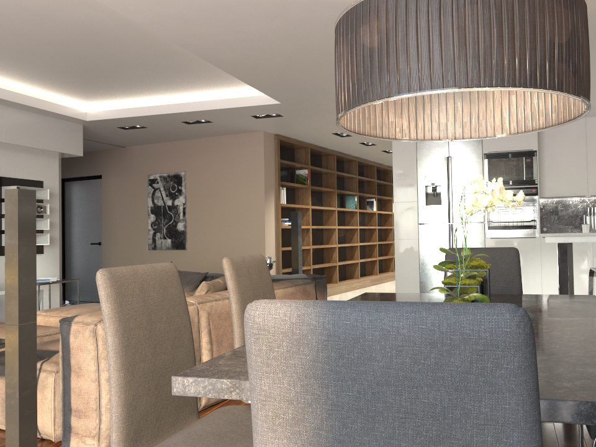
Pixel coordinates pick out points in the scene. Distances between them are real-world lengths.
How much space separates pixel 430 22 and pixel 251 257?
1349 mm

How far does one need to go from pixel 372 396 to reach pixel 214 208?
755cm

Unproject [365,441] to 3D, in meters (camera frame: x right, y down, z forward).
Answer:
(0.09, 0.28, 0.70)

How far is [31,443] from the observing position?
250cm

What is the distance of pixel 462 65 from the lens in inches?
53.5

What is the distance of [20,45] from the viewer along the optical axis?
15.9 ft

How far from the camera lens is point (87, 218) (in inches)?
376

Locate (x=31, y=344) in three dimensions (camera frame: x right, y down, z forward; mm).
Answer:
(-1152, 524, 2508)

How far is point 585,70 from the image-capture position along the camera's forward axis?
1.47m

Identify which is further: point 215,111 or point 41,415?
point 215,111

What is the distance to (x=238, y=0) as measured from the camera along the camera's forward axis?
341cm

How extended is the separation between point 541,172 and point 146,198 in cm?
585

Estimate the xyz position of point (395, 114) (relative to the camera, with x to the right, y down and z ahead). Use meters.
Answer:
(0.30, -0.34, 1.69)

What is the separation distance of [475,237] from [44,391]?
18.0ft

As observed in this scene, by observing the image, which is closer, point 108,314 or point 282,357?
point 282,357

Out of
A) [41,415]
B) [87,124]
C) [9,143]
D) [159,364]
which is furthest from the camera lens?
[87,124]

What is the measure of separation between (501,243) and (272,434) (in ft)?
22.0

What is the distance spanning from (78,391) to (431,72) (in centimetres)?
229

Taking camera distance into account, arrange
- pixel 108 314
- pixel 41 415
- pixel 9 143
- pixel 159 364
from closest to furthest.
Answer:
1. pixel 108 314
2. pixel 159 364
3. pixel 41 415
4. pixel 9 143

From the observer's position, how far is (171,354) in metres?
1.76

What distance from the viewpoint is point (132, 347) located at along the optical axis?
1.61 m

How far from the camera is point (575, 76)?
1422mm

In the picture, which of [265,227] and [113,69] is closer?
[113,69]
